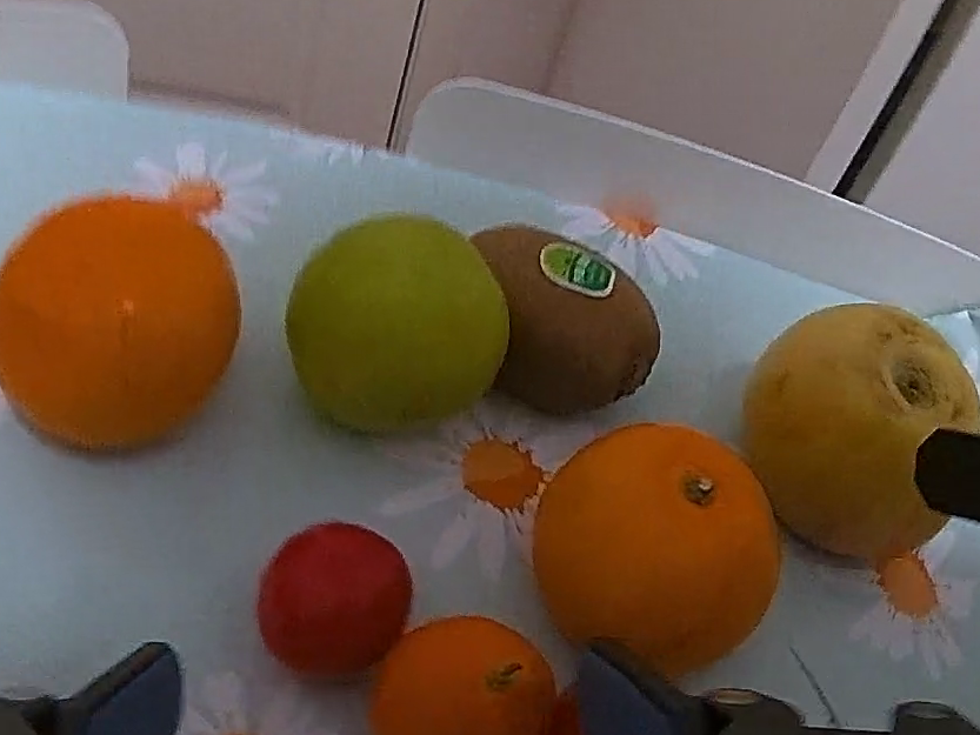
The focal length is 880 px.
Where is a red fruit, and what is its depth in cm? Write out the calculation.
Location: (333, 597)
Endpoints: (286, 666), (381, 536)
Apparent span = √((381 - 286)² + (666 - 536)²) = 161 px
Real span ≈ 3.3 cm
Depth = focal length × real span / apparent span = 880 × 3.3 / 161 = 18.0 cm
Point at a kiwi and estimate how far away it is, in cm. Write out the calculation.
Location: (572, 321)
Endpoints: (558, 234), (585, 413)
Apparent span = √((585 - 558)² + (413 - 234)²) = 181 px
Real span ≈ 5.0 cm
Depth = focal length × real span / apparent span = 880 × 5.0 / 181 = 24.3 cm
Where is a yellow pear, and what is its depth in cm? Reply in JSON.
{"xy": [860, 427], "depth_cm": 20.2}
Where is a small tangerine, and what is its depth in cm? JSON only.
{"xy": [462, 706], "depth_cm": 15.9}
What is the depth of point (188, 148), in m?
0.28
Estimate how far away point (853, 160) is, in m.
0.36
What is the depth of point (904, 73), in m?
0.32
